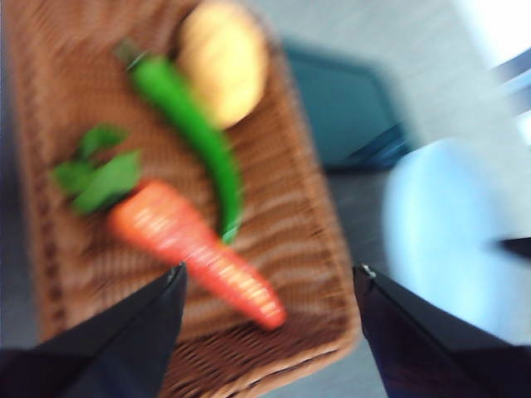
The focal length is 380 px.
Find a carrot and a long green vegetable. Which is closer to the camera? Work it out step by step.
Carrot: at (195, 253), depth: about 24.9 cm
Long green vegetable: at (195, 133), depth: about 27.8 cm
Comparison: 24.9 < 27.8
Closer to the camera: carrot
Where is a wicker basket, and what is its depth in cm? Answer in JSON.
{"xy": [299, 249], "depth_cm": 29.6}
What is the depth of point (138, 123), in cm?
28.1
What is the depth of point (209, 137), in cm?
27.9
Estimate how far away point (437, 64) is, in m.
0.681
